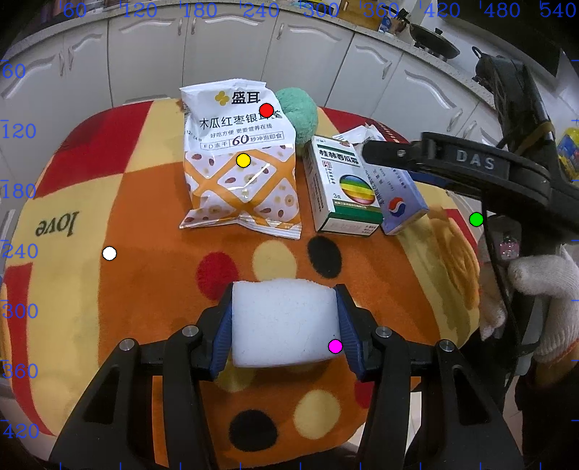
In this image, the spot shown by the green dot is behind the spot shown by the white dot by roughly 0.316 m.
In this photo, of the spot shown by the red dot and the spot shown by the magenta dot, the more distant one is the spot shown by the red dot.
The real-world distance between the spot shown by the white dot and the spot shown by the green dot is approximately 0.716 m.
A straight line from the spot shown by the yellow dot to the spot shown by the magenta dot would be 0.126 m long.
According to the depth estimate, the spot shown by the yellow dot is 0.145 m from the camera.
